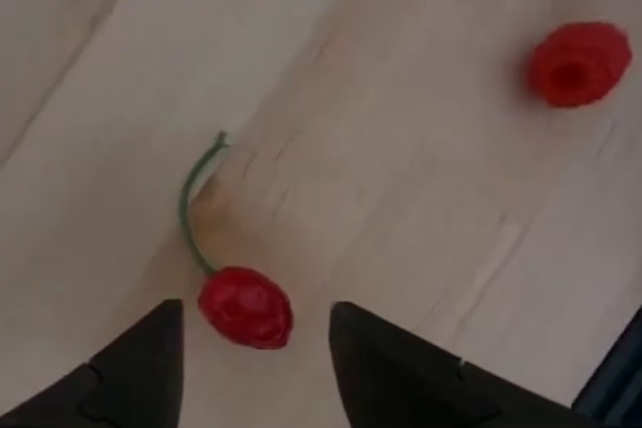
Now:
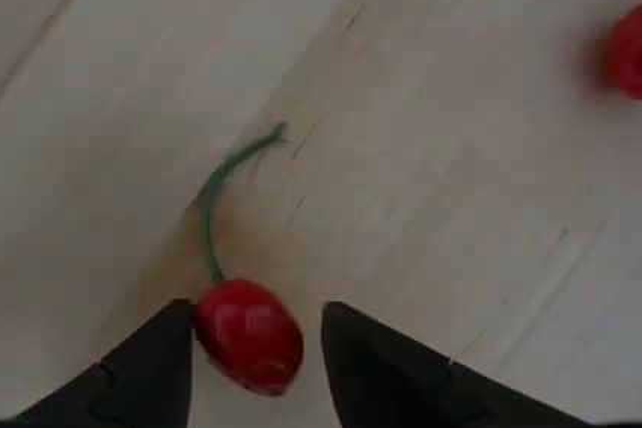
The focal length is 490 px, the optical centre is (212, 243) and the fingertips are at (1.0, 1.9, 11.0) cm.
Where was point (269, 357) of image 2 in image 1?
[263, 323]
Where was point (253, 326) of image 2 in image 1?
[247, 301]
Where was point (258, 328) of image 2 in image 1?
[252, 302]
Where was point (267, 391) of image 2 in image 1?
[263, 347]
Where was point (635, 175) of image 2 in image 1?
[559, 168]
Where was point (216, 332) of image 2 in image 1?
[215, 308]
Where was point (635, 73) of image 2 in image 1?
[551, 86]
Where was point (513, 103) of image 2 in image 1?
[455, 109]
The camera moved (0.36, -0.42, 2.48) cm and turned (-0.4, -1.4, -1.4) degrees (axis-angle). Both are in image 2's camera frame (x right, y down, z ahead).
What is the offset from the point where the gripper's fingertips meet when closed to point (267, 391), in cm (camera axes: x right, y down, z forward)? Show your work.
In image 1: (263, 347)
Lens distortion: small
Corrected for the turn = (263, 347) rotated by (0.4, 1.4, 1.4) degrees = (273, 345)
Shift in y = 345 − 391 = -46 px
Pixels from centre = 345 − 243 = 102 px
Depth = (focal length × move down − pixels from centre × move ahead) / shift = (490 × (-0.42) − 102 × 2.48) / (-46) = (-205.8 − 252.96) / (-46) = -458.76 / (-46) = 10.0 cm
Right of the camera = (x − centre x) × depth / focal length = (267 − 212) × 10.0 / 490 = 1.1 cm
Down from the camera = (y − centre y) × depth / focal length = (391 − 243) × 10.0 / 490 = 3.0 cm
From the fingertips = (right, down, depth) − fingertips = (1.1, 3.0, 10.0) − (1.0, 1.9, 11.0) = (0.1, 1.1, -1.0) cm
Between the fingers? yes
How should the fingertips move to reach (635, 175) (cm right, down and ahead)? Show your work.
In image 1: (559, 168)
Lens distortion: small
Corrected for the turn = (559, 168) rotated by (0.4, 1.4, 1.4) degrees = (579, 172)
Shift in x = 579 − 635 = -56 px
Pixels from centre = 579 − 212 = 367 px
Depth = (focal length × move right − pixels from centre × move ahead) / shift = (490 × 0.36 − 367 × 2.48) / (-56) = (176.4 − 910.16) / (-56) = -733.76 / (-56) = 13.1 cm
Right of the camera ≈ 11.5 cm
Down from the camera ≈ -1.8 cm
From the fingertips = (right, down, depth) − fingertips = (11.5, -1.8, 13.1) − (1.0, 1.9, 11.0) = (10.5, -3.7, 2.1) cm
Between the fingers? no
